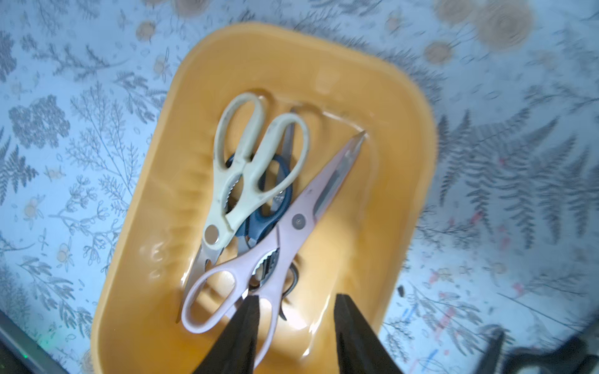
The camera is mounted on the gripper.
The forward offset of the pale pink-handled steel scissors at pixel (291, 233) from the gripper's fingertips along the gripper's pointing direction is 7 cm.
